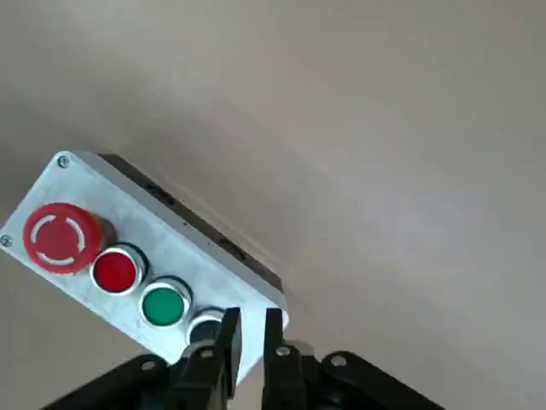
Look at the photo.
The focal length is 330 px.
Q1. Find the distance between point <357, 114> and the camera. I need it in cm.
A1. 26.1 cm

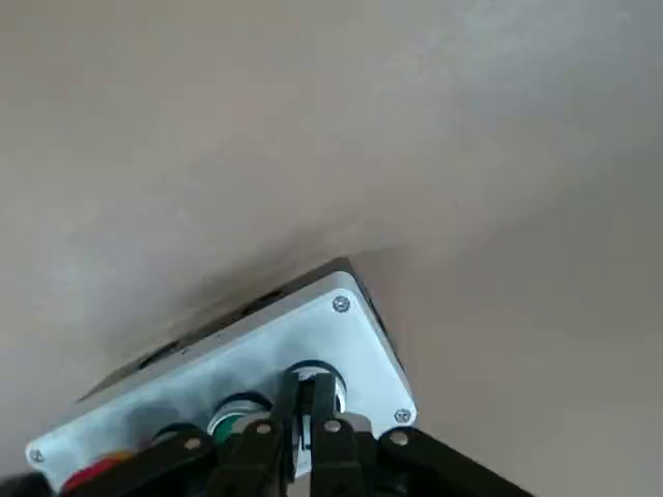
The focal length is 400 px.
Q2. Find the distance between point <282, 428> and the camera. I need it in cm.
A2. 11.3 cm

